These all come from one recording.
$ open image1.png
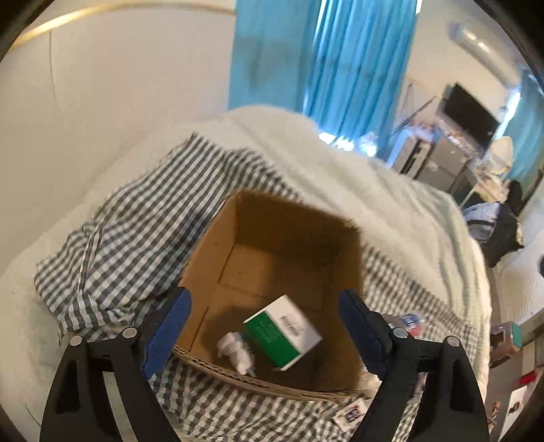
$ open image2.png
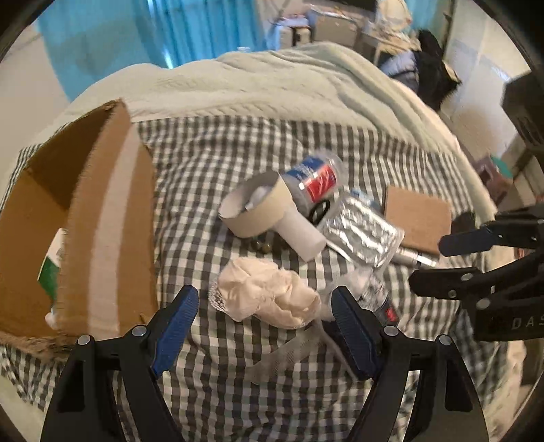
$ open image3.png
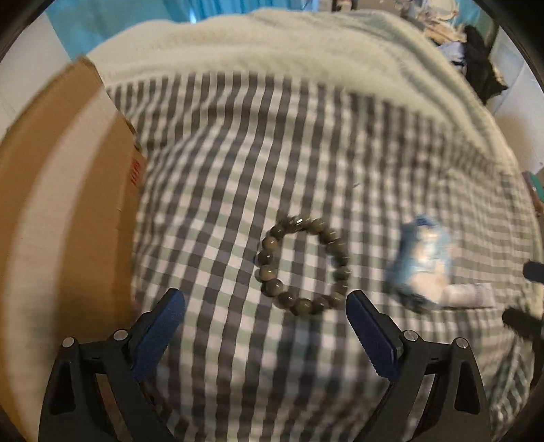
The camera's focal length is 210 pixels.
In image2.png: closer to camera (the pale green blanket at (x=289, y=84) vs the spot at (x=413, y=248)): the spot at (x=413, y=248)
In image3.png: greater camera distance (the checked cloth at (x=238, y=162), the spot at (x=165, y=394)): the checked cloth at (x=238, y=162)
